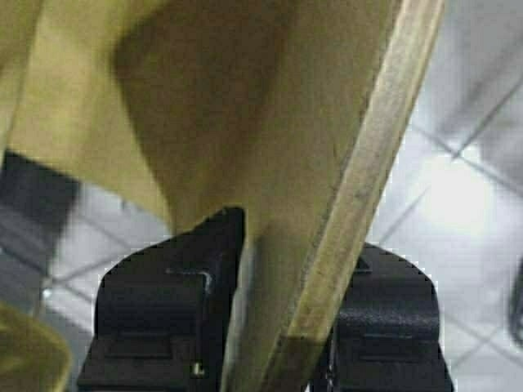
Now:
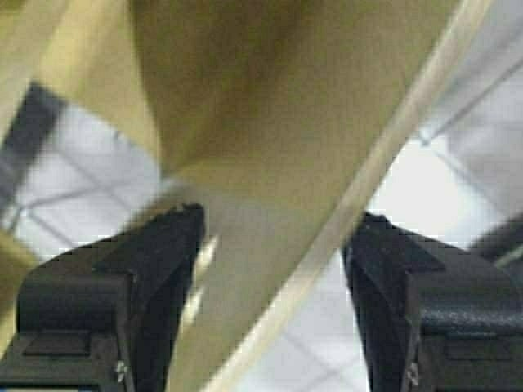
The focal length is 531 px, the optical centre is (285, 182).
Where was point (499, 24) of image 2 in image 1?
[513, 18]
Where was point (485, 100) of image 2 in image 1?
[512, 100]
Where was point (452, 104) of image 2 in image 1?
[477, 110]
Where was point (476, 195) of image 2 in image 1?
[520, 202]
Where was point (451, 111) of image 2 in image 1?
[477, 117]
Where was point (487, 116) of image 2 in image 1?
[517, 116]
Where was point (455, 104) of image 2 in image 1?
[481, 110]
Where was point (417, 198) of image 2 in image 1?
[457, 213]
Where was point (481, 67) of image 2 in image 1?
[502, 66]
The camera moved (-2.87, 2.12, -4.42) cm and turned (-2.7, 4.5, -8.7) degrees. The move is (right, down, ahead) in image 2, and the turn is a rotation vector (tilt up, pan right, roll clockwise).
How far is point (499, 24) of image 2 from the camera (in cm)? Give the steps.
Same point in image 1: (513, 18)
Lens distortion: small
With the camera's turn undone = (513, 18) rotated by (2.7, -4.5, 8.7) degrees = (491, 29)
Parallax in x = 491 - 499 = -8 px, too small to triangulate
Depth by eye ≈ 83.8 cm
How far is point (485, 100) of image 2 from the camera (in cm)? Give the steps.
Same point in image 1: (512, 100)
Lens distortion: small
With the camera's turn undone = (512, 100) rotated by (2.7, -4.5, 8.7) degrees = (477, 109)
Parallax in y = 109 - 100 = 9 px, too small to triangulate
Depth by eye ≈ 89.8 cm
